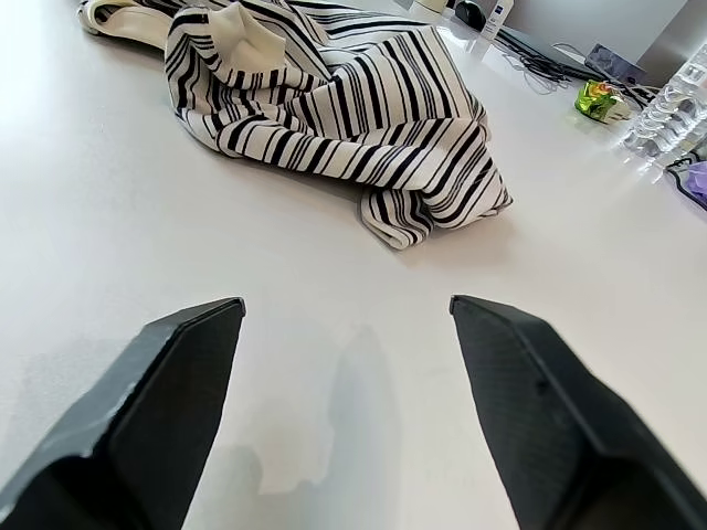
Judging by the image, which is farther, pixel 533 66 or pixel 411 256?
pixel 533 66

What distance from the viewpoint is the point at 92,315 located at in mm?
117

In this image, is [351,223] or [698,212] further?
[698,212]

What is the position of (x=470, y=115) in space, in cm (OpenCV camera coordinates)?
(7.2, -10.3, 20.5)

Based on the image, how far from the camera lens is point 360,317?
0.150 meters

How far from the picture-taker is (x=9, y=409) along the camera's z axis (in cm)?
9.5

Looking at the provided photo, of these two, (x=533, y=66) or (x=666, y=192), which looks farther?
(x=533, y=66)

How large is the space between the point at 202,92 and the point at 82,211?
0.110m

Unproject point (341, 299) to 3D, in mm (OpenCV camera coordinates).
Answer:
(-5, 7, 153)

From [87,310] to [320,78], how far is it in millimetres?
205

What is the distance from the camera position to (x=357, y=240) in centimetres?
18.2

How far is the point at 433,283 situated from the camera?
180 millimetres

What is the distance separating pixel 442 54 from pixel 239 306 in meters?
0.210

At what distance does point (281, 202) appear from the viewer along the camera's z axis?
18.2 cm

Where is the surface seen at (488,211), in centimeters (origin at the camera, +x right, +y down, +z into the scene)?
(8.7, -4.6, 21.4)

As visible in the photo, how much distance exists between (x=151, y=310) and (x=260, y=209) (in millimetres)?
75

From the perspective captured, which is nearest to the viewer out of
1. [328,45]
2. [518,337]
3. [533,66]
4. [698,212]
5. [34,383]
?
[518,337]

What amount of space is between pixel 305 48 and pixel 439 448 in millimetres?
265

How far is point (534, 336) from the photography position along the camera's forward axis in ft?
0.217

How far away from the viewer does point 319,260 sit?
0.165 meters

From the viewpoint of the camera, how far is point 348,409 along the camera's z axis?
0.406 ft

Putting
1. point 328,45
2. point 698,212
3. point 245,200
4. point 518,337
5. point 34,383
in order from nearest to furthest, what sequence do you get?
point 518,337 < point 34,383 < point 245,200 < point 328,45 < point 698,212

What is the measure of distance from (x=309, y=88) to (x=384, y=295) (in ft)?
0.515
